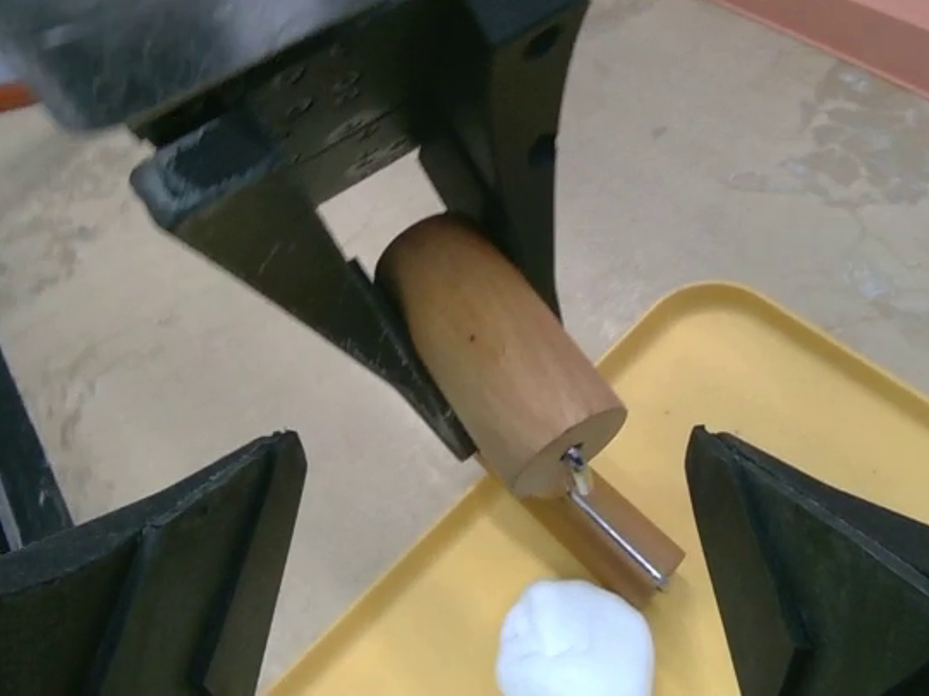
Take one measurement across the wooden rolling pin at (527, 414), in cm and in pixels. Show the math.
Real size ~ 2.9 cm
Opposite edges: (480, 451), (591, 366)
Apparent size = sqrt((591 - 480)**2 + (451 - 366)**2) = 140 px
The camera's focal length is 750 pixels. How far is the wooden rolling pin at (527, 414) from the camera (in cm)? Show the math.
Depth = focal length * real size / apparent size = 750 * 2.9 / 140 = 15.5 cm
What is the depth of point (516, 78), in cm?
13.2
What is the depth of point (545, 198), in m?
0.17
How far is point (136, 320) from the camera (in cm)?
44.3
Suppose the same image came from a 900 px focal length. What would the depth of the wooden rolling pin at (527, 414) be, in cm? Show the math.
Depth = focal length * real size / apparent size = 900 * 2.9 / 140 = 18.6 cm
